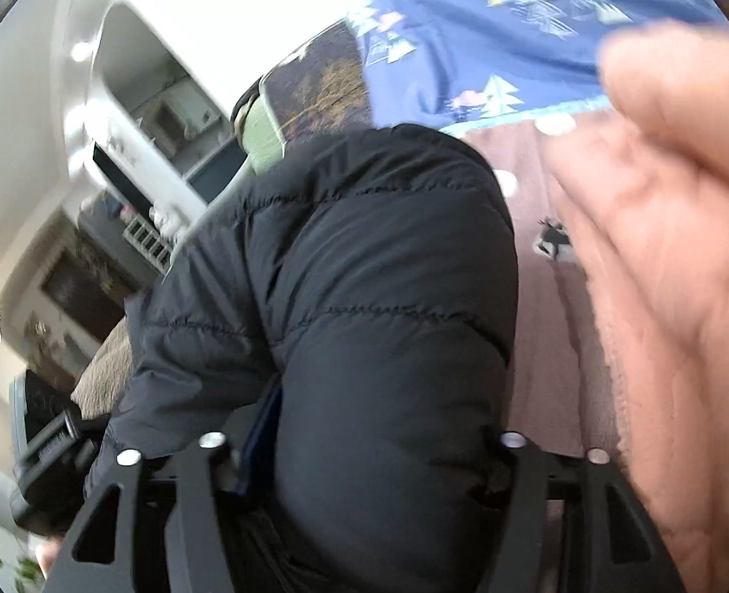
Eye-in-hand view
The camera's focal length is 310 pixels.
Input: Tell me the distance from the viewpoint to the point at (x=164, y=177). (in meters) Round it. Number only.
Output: 2.2
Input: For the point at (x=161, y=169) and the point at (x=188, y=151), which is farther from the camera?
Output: point at (x=188, y=151)
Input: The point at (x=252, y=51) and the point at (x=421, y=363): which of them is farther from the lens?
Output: point at (x=252, y=51)
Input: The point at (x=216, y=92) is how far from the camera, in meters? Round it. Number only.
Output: 1.3
